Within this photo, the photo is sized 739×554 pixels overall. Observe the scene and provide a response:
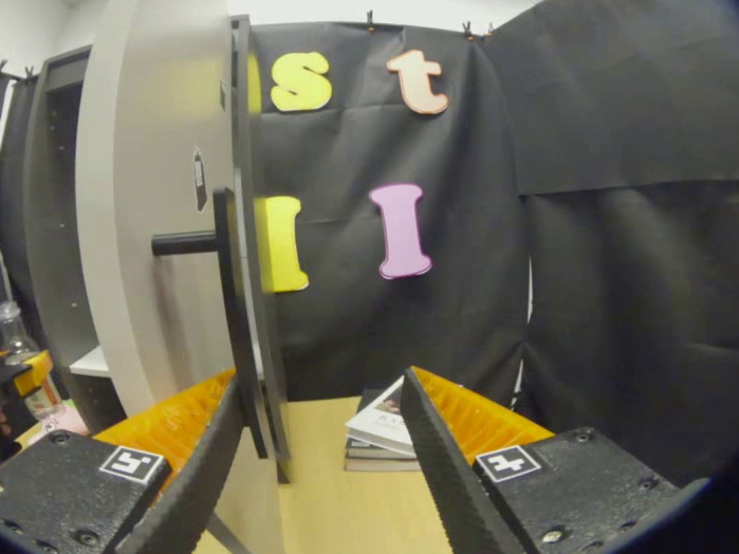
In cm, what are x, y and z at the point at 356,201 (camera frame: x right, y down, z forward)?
(-2.8, -20.7, 80.1)

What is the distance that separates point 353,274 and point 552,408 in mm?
708

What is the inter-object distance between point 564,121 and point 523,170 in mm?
196

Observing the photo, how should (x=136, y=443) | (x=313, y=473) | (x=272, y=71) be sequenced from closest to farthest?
(x=136, y=443) < (x=313, y=473) < (x=272, y=71)

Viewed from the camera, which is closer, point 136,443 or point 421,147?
point 136,443

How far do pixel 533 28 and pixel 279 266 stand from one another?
39.10 inches

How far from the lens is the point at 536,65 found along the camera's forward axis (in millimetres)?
622

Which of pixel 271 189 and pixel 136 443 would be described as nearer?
pixel 136 443

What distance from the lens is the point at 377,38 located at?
0.749 m

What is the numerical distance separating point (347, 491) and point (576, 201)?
80.1 cm

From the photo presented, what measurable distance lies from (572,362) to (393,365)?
1.554 ft

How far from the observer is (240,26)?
0.304 meters

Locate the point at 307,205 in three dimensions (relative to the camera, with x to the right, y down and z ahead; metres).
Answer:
(-0.151, -0.198, 0.800)

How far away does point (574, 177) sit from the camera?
0.642 metres

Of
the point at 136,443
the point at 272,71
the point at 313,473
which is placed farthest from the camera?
the point at 272,71

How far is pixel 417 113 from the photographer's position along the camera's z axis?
77.0cm

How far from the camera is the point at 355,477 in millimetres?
487

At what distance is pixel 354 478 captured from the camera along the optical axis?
0.486 m

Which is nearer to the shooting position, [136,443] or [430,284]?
[136,443]

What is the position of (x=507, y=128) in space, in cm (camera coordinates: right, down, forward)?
(39.6, -44.2, 78.7)

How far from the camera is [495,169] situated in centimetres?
79.9

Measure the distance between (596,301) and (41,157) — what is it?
3.519 ft

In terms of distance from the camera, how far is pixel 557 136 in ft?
2.138
